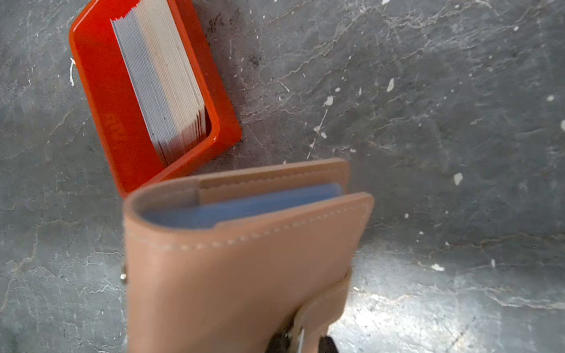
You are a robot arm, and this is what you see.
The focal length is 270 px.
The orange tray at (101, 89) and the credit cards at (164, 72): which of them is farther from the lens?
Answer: I'd go with the orange tray.
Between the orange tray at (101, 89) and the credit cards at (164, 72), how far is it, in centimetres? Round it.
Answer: I get 7 centimetres.
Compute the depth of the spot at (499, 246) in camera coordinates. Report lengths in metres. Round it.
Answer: It's roughly 0.13 metres from the lens.
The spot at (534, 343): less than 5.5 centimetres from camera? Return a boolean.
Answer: false
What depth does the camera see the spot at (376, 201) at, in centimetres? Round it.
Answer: I'd say 16 centimetres.
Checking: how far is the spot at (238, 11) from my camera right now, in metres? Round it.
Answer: Looks like 0.20 metres.
